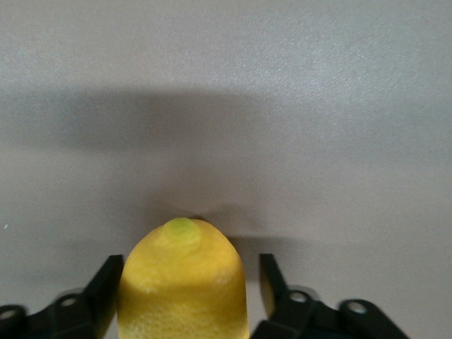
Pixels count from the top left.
- How far does the lemon at (182, 291) sit from the gripper fingertips?
- Distance is 1.7 inches.
